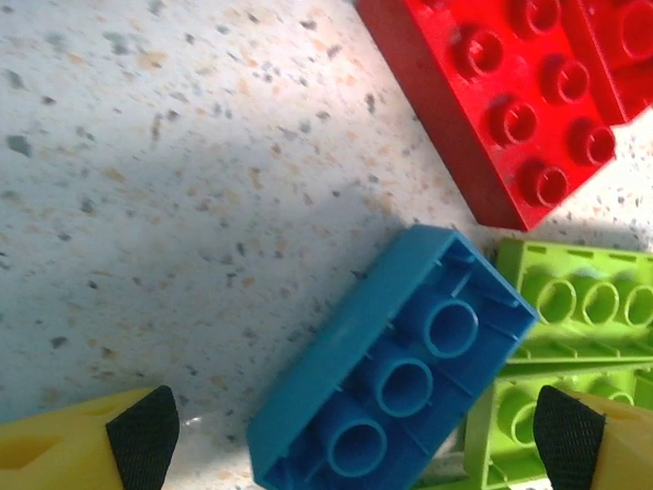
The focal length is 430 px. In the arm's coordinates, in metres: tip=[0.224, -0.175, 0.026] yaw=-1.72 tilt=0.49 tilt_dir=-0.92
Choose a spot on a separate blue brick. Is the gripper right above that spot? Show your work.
Separate blue brick: at (352, 425)
Where the gripper would land: (356, 411)
Gap right in the picture ≈ -0.002 m
Gap up in the picture ≈ 0.000 m
Picture right, in the arm's axes = (cos(yaw), sin(yaw)) = (cos(-1.72), sin(-1.72)) = (-0.149, -0.989)
Picture up, in the arm's axes = (-sin(yaw), cos(yaw)) = (0.989, -0.149)
Move = gap right × picture right + gap up × picture up = -0.002 × (-0.149, -0.989) + 0.000 × (0.989, -0.149) = (0.000, 0.002) m
Goal = tip + move = (0.224, -0.175) + (0.000, 0.002) = (0.224, -0.173) m
Length of the move = √(0.000² + 0.002²) = 0.002 m
Lined up (within 0.02 m)? 0.002 < 0.02, so yes
